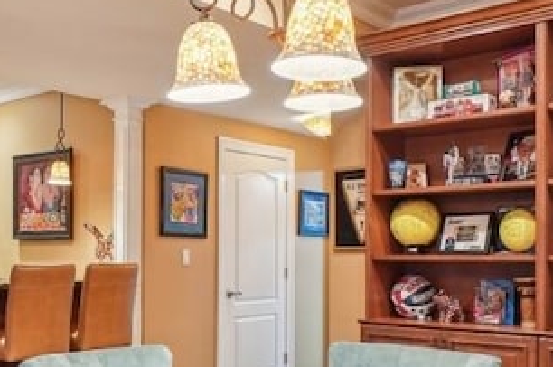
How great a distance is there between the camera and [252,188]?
5.86 m

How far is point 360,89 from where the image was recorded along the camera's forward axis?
14.8 feet

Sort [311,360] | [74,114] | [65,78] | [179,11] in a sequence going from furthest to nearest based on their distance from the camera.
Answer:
[311,360] → [74,114] → [65,78] → [179,11]

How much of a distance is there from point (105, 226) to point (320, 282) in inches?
88.5

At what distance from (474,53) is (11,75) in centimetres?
269

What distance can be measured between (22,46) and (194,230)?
2.03m

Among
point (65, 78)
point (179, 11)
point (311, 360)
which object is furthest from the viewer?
point (311, 360)

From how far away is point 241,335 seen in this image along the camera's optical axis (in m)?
5.61

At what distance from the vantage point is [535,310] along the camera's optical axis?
131 inches

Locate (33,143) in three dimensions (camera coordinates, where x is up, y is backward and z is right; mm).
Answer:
(326, -5754, -1993)

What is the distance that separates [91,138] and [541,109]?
324 centimetres

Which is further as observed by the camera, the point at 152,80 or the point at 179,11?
the point at 152,80

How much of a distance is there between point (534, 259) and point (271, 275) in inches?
116

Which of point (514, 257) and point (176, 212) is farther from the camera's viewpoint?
point (176, 212)

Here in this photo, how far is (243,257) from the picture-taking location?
5706mm

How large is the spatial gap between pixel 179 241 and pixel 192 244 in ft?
0.44

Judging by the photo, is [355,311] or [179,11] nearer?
[179,11]

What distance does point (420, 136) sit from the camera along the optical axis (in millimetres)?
3958

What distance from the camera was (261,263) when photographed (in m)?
5.88

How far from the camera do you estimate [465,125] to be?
146 inches

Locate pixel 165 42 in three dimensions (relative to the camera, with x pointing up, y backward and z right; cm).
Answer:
(72, -370, -57)

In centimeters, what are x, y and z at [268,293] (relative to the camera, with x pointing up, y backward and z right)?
(-92, -592, -7)

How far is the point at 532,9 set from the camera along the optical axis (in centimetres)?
334
